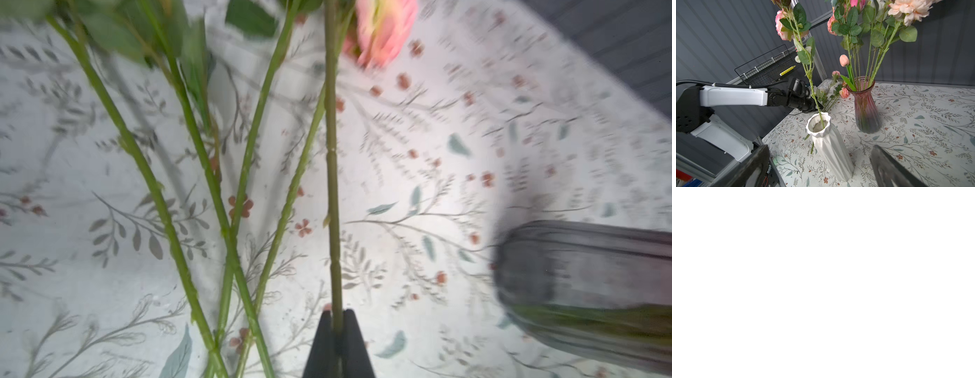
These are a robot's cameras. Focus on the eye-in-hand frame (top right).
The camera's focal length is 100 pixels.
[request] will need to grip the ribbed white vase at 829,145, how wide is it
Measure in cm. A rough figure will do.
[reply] About 7 cm
